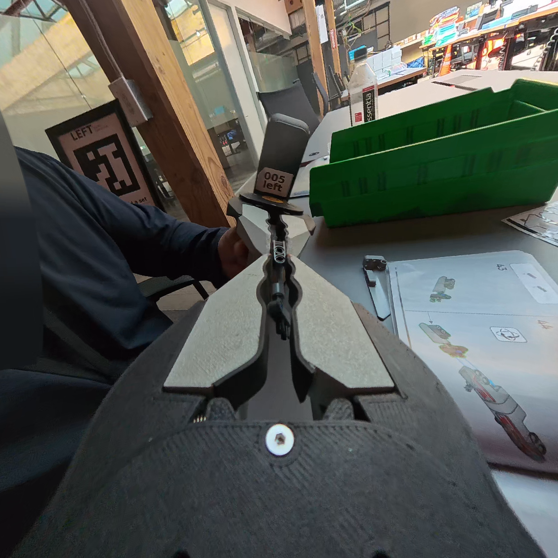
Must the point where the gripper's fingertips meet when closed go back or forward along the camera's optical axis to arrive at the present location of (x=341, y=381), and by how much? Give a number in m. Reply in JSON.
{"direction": "back", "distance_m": 0.087}

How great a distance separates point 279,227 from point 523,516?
8.71 inches

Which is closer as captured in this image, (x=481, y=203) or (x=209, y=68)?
(x=481, y=203)

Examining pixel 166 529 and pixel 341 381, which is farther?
pixel 341 381

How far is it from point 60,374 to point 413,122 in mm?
629

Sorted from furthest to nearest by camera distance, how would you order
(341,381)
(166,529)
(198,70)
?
(198,70), (341,381), (166,529)

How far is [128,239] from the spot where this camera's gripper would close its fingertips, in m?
0.333

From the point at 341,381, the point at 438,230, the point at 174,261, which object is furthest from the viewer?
the point at 174,261

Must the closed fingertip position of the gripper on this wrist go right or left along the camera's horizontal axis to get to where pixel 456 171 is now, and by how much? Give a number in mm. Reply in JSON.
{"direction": "right", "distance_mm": 211}

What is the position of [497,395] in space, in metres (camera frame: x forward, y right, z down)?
(0.134, 0.125, 0.067)

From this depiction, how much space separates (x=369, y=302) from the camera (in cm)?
24.7

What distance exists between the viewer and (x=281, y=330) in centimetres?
12.3

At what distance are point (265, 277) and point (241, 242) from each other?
0.537 ft

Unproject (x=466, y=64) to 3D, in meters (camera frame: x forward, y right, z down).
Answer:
(4.057, 3.246, -3.725)

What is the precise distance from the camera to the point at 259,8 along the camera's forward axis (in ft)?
14.788

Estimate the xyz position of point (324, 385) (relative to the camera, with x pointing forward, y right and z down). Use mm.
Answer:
(67, 13, 30)

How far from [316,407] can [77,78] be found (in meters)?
4.292

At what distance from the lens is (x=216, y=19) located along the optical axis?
3.495m

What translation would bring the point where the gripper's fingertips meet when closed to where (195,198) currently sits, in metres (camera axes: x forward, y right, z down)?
(0.808, -0.344, -0.318)

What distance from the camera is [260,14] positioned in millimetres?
4517

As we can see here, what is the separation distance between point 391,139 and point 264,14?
6539 millimetres

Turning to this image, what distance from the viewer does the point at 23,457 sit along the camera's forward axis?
0.722ft

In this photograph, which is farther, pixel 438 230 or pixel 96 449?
pixel 438 230

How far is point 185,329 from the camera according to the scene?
8.2cm

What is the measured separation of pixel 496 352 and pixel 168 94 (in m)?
1.021

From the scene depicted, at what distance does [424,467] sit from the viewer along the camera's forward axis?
4.6cm

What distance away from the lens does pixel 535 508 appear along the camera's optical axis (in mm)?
111
